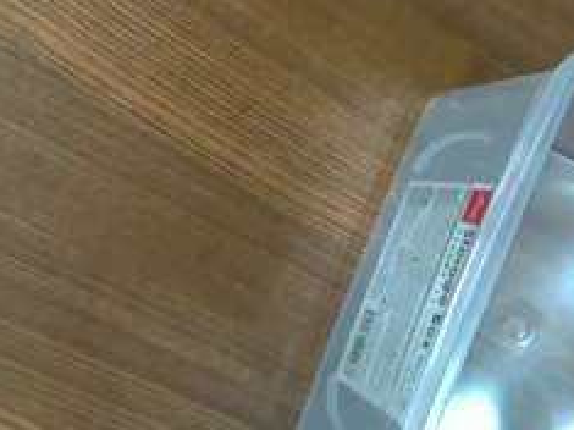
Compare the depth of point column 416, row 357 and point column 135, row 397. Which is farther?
point column 135, row 397
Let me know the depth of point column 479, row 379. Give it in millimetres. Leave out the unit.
362
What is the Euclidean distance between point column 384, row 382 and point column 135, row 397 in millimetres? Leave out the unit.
99
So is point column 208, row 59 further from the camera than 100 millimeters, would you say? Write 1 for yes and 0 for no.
1
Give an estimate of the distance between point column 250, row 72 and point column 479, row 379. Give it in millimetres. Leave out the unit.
169
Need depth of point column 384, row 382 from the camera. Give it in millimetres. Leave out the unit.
275
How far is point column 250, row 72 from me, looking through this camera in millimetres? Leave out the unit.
312
